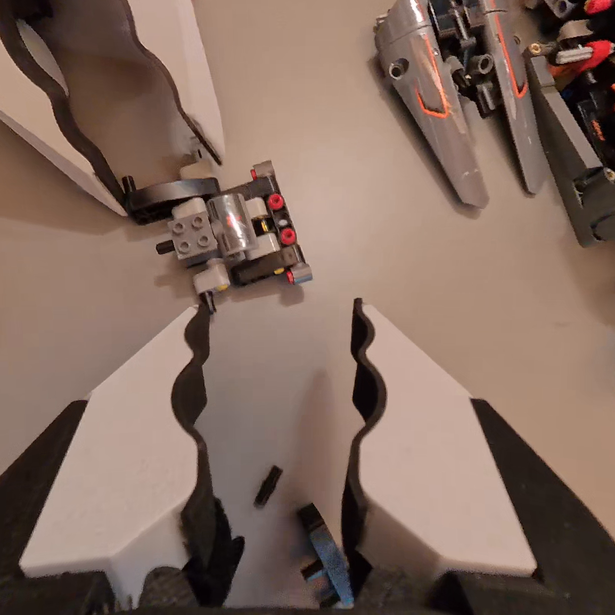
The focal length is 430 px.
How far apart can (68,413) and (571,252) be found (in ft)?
0.736

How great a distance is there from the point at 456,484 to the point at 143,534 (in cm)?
5.2

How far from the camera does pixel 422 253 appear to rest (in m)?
0.206

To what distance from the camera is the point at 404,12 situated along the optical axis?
213 millimetres

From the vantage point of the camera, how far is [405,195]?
0.213m

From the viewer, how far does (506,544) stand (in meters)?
0.063

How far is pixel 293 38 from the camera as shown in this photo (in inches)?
8.91

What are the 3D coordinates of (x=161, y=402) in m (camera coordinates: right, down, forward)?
(-0.031, 0.020, 0.086)

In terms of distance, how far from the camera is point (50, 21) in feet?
0.686

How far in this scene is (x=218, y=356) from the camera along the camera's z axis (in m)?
0.180

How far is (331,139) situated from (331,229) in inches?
1.79

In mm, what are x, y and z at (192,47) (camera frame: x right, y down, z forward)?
(-41, -90, 158)

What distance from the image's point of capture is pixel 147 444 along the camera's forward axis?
0.251 feet

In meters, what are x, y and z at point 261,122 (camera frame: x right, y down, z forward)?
(-0.023, -0.086, 0.212)

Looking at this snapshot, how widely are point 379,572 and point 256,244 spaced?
0.135 m

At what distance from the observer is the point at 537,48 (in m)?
0.229
